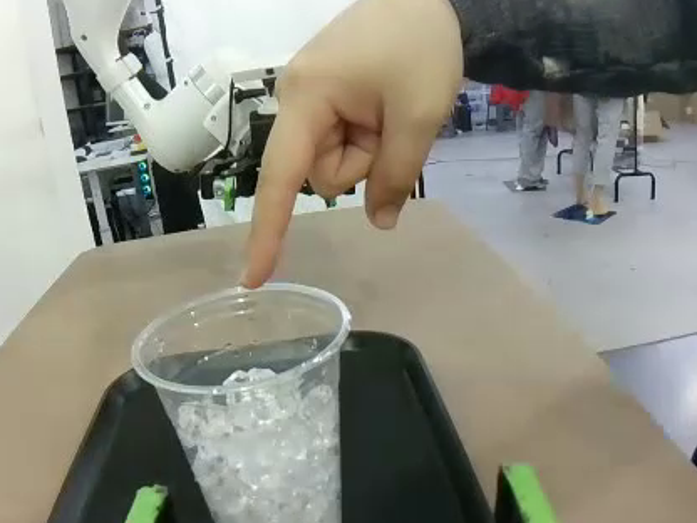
distance the spot at pixel (490, 0) and the spot at pixel (252, 44)
(A) 6.8 feet (B) 9.5 feet
(A) 6.8 feet
For this image, determine the depth of the spot at pixel (7, 201).
(A) 7.5 feet (B) 10.7 feet (C) 3.6 feet (D) 5.2 feet
(D) 5.2 feet
Guess how far the spot at pixel (490, 0) is from the lens.
(A) 2.8 feet (B) 0.5 feet (C) 0.9 feet (D) 1.6 feet
(C) 0.9 feet
Please report the distance between the lens and the spot at pixel (635, 418).
(A) 1.3 feet (B) 0.8 feet
(A) 1.3 feet
